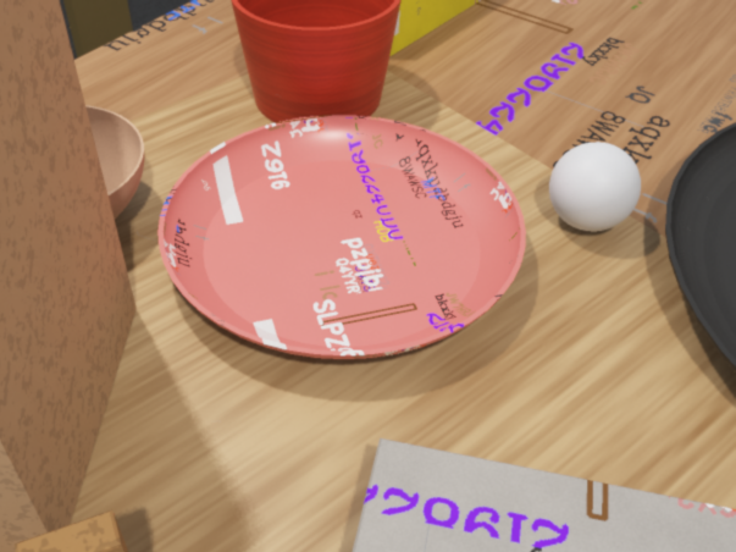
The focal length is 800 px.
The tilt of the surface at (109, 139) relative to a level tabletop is 63°.
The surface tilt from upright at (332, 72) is 8°.
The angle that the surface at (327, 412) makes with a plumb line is 90°.
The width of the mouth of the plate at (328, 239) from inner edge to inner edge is 154 mm.
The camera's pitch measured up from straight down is 46°.
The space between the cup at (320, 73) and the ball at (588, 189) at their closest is 107 mm.
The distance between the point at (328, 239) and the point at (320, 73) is 91 mm.
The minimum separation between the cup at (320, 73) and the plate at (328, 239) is 10 mm.
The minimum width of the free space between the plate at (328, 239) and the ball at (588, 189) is 17 mm.
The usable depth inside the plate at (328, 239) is 15 mm.
